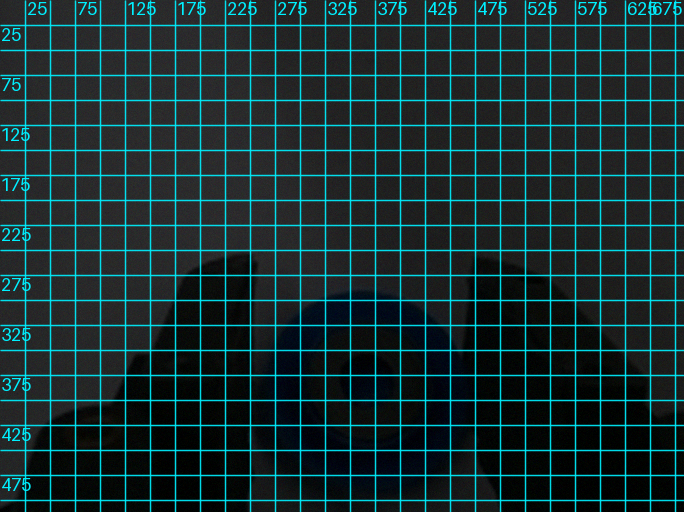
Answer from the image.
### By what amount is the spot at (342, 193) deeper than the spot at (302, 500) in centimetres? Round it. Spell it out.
Two centimetres.

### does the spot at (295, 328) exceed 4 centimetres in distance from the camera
Yes.

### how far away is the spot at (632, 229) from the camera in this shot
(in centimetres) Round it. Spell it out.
Thirteen centimetres.

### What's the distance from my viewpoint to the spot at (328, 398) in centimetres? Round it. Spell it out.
Ten centimetres.

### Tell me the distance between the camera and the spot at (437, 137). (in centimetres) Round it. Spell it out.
Thirteen centimetres.

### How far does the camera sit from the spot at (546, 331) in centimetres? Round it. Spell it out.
Eight centimetres.

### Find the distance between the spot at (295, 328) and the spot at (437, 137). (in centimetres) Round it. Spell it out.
Five centimetres.

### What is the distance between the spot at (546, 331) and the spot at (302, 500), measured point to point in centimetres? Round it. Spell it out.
Five centimetres.

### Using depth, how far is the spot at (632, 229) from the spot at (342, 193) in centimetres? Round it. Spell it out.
Five centimetres.

